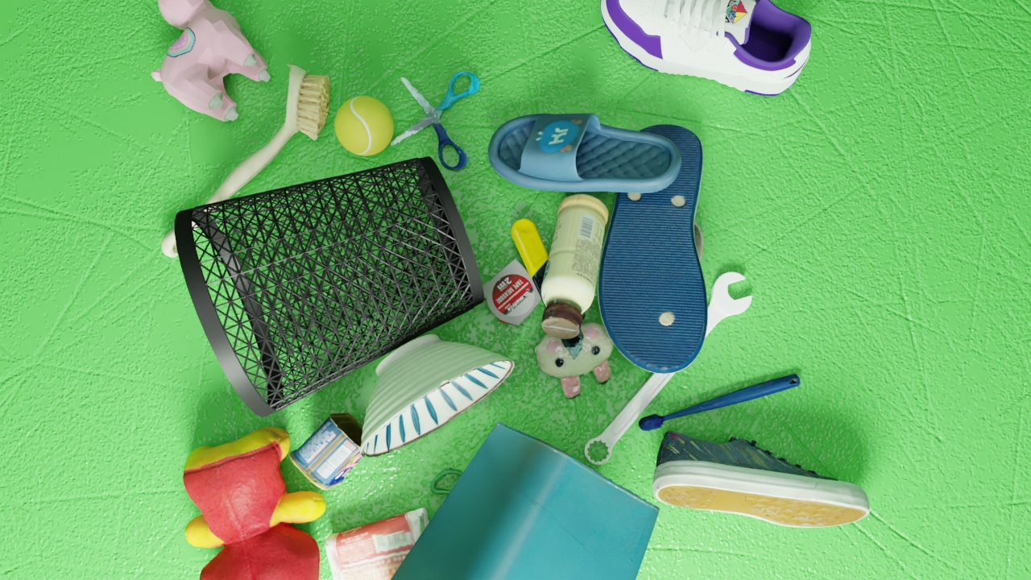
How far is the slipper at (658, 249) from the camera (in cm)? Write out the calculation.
Edge pixels: (648, 126), (655, 373)
Actual size parallel to the image plane: about 27.6 cm
Apparent size = sqrt((655 - 648)^2 + (373 - 126)^2) = 247 px
Focal length: about 740 px
Distance from the camera = focal length * actual size / apparent size = 740 * 27.6 / 247 = 82.7 cm
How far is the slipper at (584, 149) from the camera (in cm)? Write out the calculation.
Edge pixels: (488, 151), (681, 155)
Actual size parallel to the image plane: about 21.3 cm
Apparent size = sqrt((681 - 488)^2 + (155 - 151)^2) = 193 px
Distance from the camera = focal length * actual size / apparent size = 740 * 21.3 / 193 = 81.7 cm
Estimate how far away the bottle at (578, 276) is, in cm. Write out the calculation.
Edge pixels: (589, 194), (557, 338)
Actual size parallel to the image plane: about 15.6 cm
Apparent size = sqrt((589 - 557)^2 + (338 - 194)^2) = 148 px
Distance from the camera = focal length * actual size / apparent size = 740 * 15.6 / 148 = 78.0 cm
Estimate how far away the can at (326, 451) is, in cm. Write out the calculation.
Edge pixels: (305, 476), (359, 425)
Actual size parallel to the image plane: about 7.9 cm
Apparent size = sqrt((359 - 305)^2 + (476 - 425)^2) = 74 px
Distance from the camera = focal length * actual size / apparent size = 740 * 7.9 / 74 = 79.0 cm
